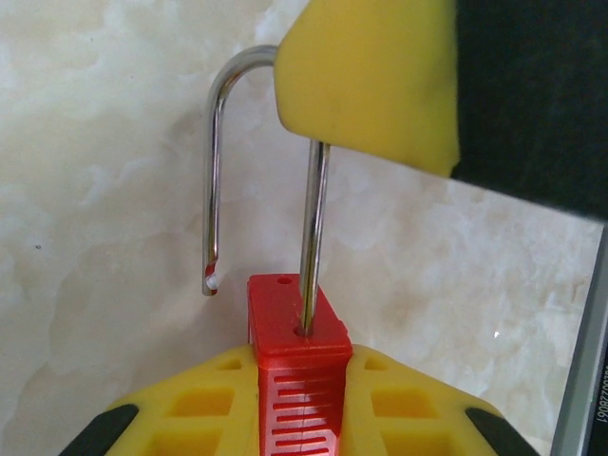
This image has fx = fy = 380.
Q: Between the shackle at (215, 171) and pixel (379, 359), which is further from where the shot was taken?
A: shackle at (215, 171)
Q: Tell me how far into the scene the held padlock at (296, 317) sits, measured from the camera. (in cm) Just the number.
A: 8.9
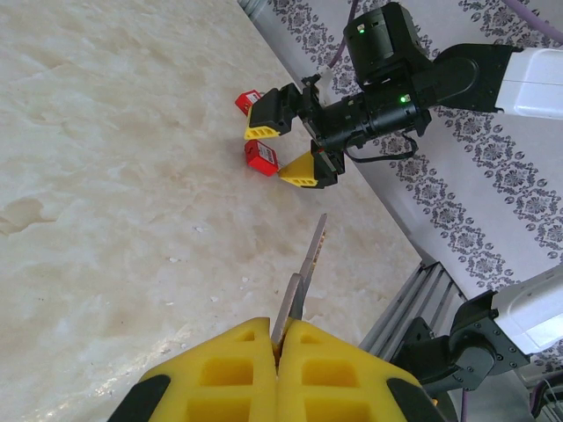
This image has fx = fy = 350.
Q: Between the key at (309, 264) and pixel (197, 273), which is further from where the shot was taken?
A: pixel (197, 273)
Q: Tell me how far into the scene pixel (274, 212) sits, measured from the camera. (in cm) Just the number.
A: 46.9
